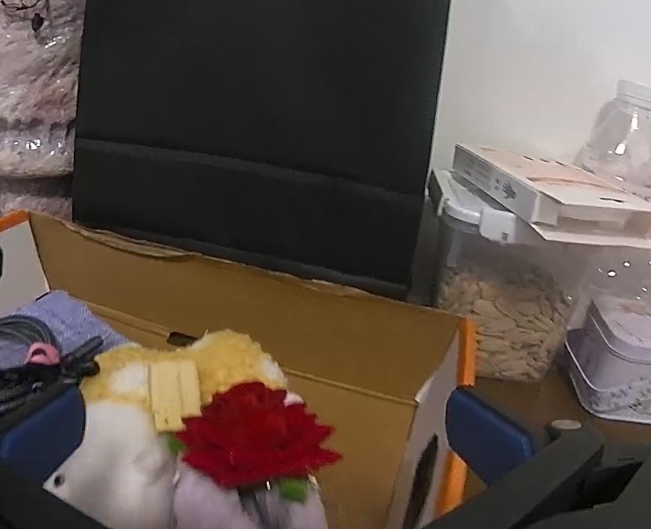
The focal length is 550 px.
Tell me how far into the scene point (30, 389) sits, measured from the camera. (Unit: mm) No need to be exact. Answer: 241 mm
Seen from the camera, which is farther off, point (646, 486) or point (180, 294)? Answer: point (180, 294)
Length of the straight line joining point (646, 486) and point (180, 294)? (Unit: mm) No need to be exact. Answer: 324 mm
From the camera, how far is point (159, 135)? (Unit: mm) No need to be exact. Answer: 358 mm
